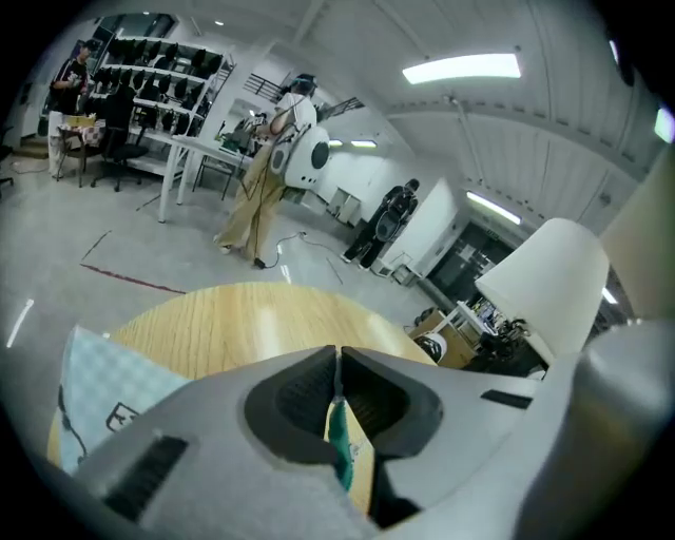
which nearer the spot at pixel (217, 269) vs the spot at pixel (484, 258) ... spot at pixel (217, 269)
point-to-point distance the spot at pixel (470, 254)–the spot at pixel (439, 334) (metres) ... 4.01
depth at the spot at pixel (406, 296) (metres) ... 3.25
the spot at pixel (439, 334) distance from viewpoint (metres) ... 1.44
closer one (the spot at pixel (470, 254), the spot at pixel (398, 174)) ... spot at pixel (398, 174)
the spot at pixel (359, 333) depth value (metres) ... 0.28
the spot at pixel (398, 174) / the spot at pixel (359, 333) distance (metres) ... 4.14
